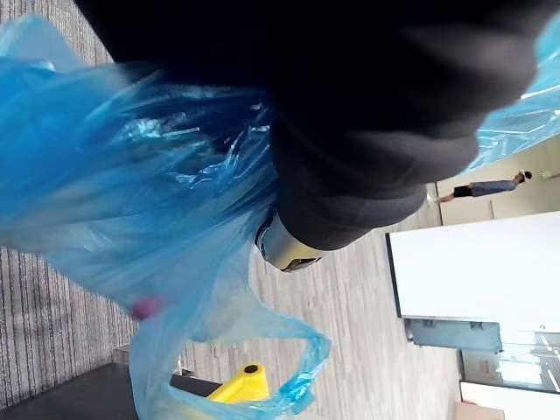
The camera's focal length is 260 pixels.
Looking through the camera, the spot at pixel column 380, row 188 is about 2.8 in away.
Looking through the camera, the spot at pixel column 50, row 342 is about 21.9 in away.
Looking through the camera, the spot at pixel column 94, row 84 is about 3.2 in away.
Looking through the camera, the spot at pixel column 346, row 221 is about 3.2 in away.
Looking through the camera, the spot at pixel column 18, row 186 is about 3.8 in away.
